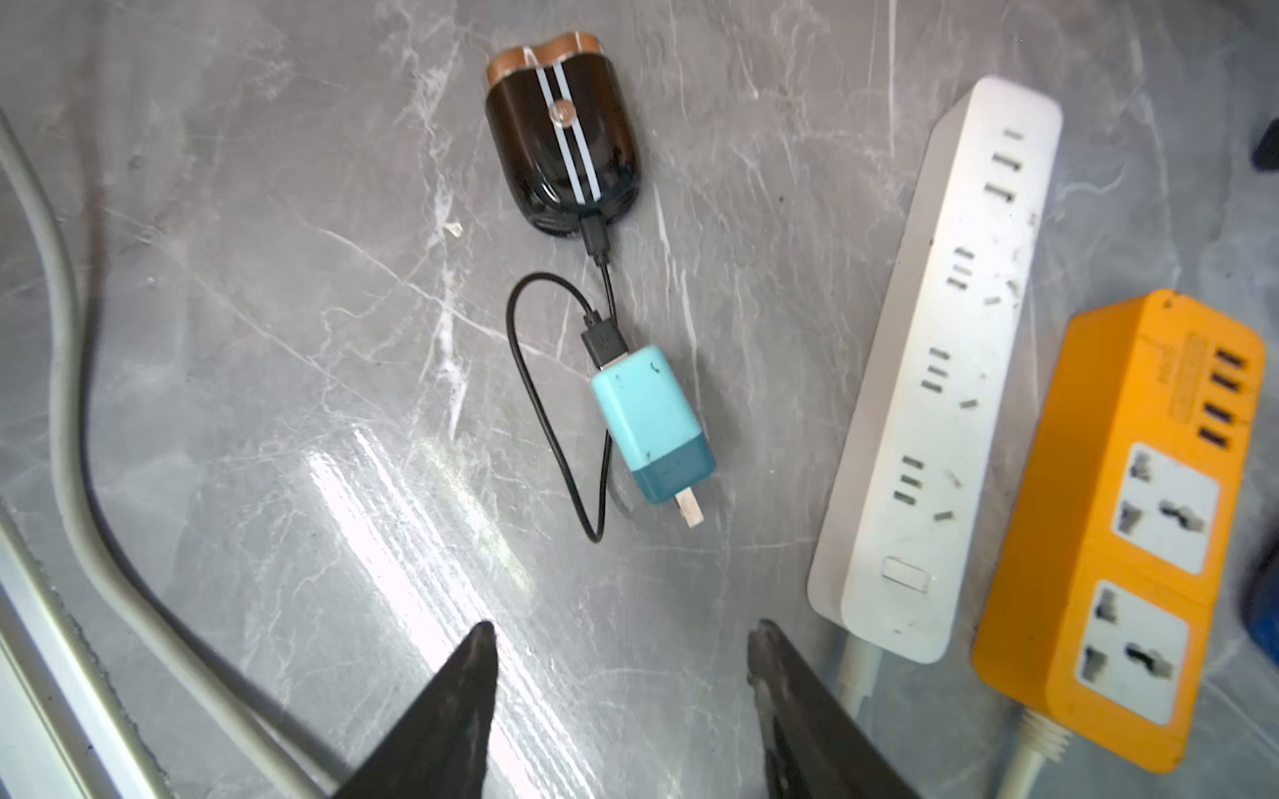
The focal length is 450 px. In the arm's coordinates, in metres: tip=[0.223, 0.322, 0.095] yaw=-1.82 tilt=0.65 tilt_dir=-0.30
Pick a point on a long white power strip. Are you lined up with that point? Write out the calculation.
Long white power strip: at (948, 359)
Spot straight below the gripper: (619, 569)
Error right in the image: about 0.124 m
Error up in the image: about 0.076 m
Image right, in the arm's axes = (cos(yaw), sin(yaw)) = (cos(-1.82), sin(-1.82)) = (-0.247, -0.969)
Image up, in the arm's axes = (-sin(yaw), cos(yaw)) = (0.969, -0.247)
Move = error right * image right + error up * image up = 0.124 * (-0.247, -0.969) + 0.076 * (0.969, -0.247) = (0.043, -0.139) m
Goal = tip + move = (0.223, 0.322) + (0.043, -0.139) = (0.266, 0.183) m
Length of the move = sqrt(0.043^2 + (-0.139)^2) = 0.145 m
Lined up (within 0.02 m)? 0.145 >= 0.02, so no
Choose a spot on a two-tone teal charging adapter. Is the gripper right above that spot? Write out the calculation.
Two-tone teal charging adapter: at (651, 421)
Spot straight below the gripper: (619, 569)
Error right in the image: about 0.009 m
Error up in the image: about 0.050 m
Image right, in the arm's axes = (cos(yaw), sin(yaw)) = (cos(-1.82), sin(-1.82)) = (-0.247, -0.969)
Image up, in the arm's axes = (-sin(yaw), cos(yaw)) = (0.969, -0.247)
Move = error right * image right + error up * image up = 0.009 * (-0.247, -0.969) + 0.050 * (0.969, -0.247) = (0.046, -0.021) m
Goal = tip + move = (0.223, 0.322) + (0.046, -0.021) = (0.269, 0.301) m
Length of the move = sqrt(0.046^2 + (-0.021)^2) = 0.051 m
Lined up (within 0.02 m)? 0.051 >= 0.02, so no
